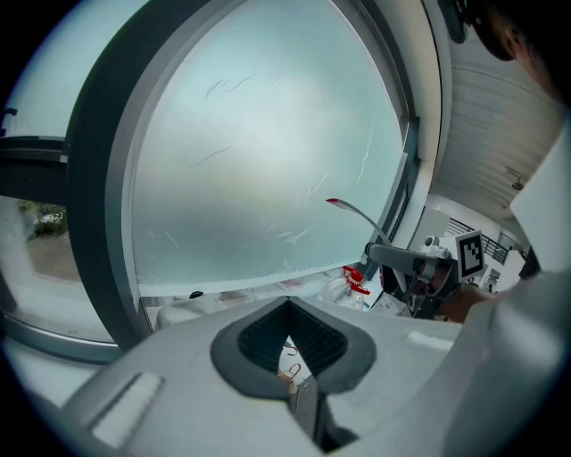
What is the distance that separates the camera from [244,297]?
0.786 metres

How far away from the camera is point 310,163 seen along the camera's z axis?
410mm

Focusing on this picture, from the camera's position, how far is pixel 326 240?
671 millimetres

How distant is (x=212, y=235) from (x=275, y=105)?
0.365 meters

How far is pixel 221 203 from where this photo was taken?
301 mm

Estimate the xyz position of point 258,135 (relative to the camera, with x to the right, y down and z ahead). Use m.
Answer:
(-0.069, -0.224, 0.281)

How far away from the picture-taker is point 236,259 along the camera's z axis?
0.389 meters

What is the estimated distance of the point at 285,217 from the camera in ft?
1.442

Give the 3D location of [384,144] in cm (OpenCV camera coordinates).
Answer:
(65.9, -57.0, 70.1)

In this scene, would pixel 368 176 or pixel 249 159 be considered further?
pixel 368 176

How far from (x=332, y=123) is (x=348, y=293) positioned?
28.63 inches

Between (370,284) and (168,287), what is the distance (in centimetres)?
239.8

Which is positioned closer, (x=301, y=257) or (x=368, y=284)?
(x=301, y=257)

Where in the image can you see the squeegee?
(363, 214)

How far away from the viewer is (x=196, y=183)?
0.249 metres

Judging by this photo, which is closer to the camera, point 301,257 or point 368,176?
point 301,257

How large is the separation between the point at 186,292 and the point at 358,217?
0.939 metres

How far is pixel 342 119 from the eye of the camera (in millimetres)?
408
